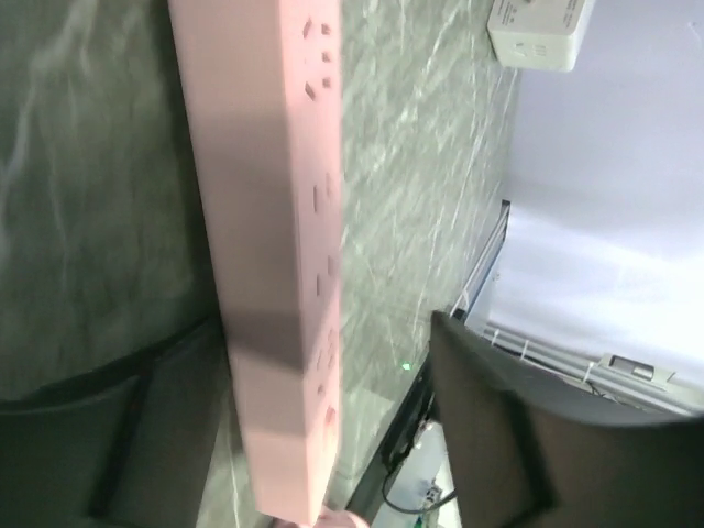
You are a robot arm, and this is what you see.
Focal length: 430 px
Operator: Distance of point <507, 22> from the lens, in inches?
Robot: Approximately 12in.
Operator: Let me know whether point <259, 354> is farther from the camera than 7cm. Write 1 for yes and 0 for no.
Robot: 1
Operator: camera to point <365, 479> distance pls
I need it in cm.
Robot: Approximately 40cm.
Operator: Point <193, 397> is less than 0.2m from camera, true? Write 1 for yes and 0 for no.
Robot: 1
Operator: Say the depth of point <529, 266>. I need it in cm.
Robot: Approximately 67cm.
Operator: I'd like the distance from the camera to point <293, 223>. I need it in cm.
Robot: Approximately 11cm.
